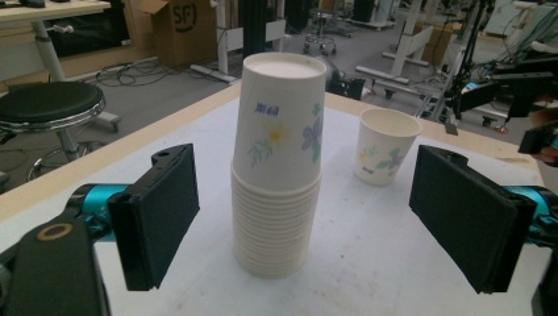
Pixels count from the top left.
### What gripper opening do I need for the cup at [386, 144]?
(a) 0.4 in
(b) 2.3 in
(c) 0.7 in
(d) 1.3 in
b

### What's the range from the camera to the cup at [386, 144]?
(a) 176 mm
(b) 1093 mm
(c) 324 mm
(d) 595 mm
c

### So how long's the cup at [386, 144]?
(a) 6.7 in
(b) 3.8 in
b

